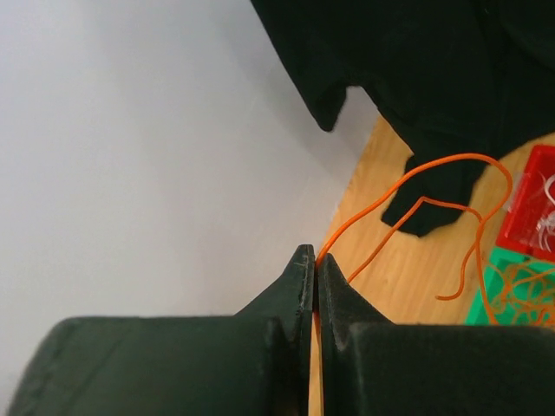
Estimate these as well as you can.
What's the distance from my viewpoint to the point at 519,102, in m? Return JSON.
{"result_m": 0.449}
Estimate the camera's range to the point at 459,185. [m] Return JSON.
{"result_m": 0.451}
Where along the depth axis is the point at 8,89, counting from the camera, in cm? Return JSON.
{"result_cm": 36.6}
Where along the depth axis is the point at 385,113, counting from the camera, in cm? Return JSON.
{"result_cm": 45.8}
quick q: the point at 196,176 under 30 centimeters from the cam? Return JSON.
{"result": false}
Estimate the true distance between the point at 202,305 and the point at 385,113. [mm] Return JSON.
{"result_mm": 365}
